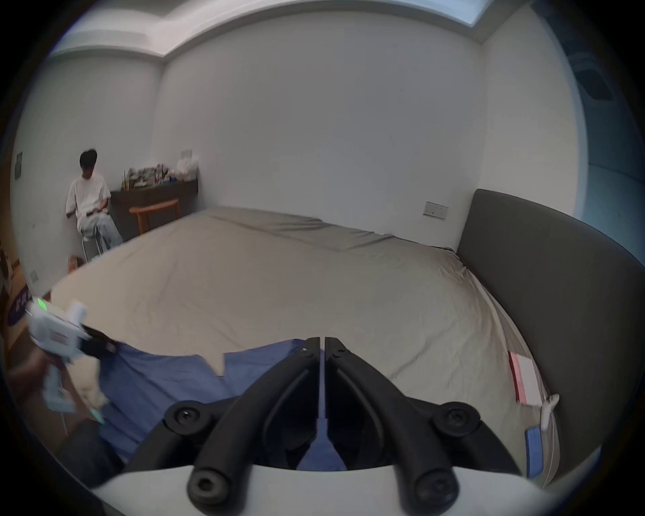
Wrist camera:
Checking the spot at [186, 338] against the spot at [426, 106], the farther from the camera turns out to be the spot at [426, 106].
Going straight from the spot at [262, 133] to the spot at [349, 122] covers 26 inches.
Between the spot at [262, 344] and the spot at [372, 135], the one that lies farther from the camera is the spot at [372, 135].
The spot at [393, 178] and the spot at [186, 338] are 52 inches apart.
